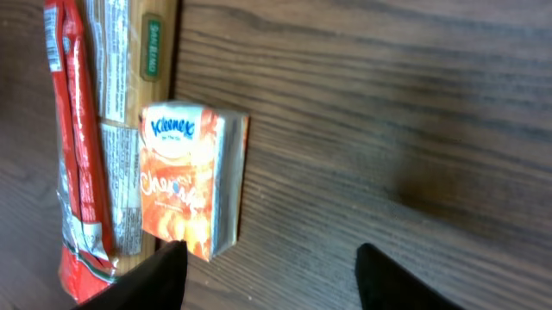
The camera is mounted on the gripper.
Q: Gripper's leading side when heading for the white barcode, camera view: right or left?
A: left
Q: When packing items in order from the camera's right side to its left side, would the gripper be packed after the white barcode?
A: no
